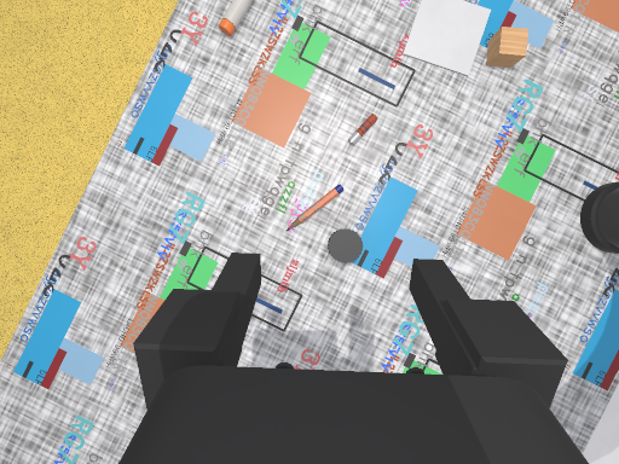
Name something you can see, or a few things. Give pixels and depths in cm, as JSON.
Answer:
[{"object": "pencil", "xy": [317, 206], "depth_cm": 43.3}, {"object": "tile", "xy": [447, 34], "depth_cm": 43.8}, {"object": "cap", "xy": [345, 245], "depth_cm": 42.0}, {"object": "block", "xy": [507, 47], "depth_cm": 41.0}, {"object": "battery", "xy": [363, 129], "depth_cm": 43.2}]

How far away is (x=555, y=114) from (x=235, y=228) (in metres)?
0.430

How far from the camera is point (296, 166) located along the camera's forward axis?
0.443 m

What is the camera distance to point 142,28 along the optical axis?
3.476 feet

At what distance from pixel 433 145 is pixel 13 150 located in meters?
1.233

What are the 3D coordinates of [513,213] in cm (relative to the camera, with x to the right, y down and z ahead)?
(25.8, -2.4, 44.3)

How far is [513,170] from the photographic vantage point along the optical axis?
1.451 feet

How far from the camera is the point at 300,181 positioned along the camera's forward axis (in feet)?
1.454

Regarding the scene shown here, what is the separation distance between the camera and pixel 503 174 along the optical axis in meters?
0.442

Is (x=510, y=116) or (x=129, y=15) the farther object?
(x=129, y=15)

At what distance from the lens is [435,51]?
438 mm

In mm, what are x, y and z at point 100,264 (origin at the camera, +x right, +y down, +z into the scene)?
(-265, 41, 445)

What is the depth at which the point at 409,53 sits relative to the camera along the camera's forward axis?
1.438 ft

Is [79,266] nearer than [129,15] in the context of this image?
Yes

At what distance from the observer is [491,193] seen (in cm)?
44.3

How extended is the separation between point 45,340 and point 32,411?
9.3 cm

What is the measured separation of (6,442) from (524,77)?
2.643 ft
